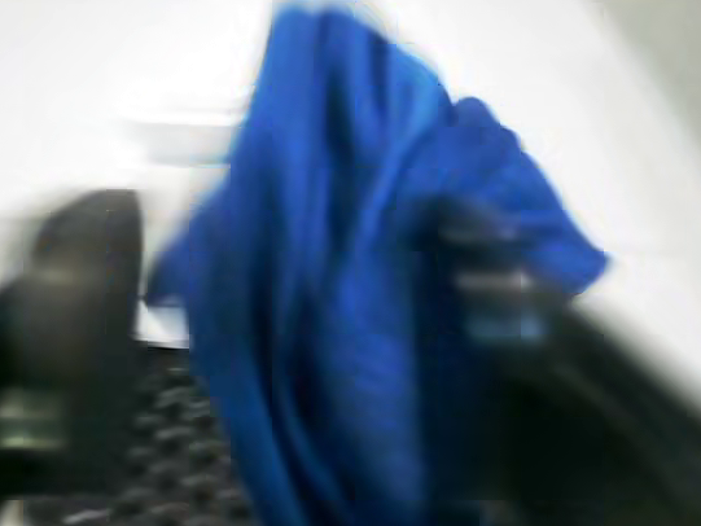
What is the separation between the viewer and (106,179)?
515mm

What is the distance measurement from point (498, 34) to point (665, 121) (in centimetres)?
16.5

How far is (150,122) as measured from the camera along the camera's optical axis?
54.3 centimetres

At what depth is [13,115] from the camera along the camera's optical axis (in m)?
0.550

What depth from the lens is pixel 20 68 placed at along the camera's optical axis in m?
0.589

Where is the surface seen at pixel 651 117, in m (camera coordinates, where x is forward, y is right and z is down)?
(0.632, 0.247, -0.120)

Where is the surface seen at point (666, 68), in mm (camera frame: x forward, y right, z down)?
(649, 266, -165)

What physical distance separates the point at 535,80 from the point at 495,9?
108 millimetres

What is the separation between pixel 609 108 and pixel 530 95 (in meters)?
0.066

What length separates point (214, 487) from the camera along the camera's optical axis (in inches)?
13.56

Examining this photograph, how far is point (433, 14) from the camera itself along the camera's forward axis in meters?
0.692

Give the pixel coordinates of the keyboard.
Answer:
[169, 483]

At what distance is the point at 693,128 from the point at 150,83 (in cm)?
44.9

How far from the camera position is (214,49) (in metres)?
0.627

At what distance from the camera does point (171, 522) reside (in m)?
0.333
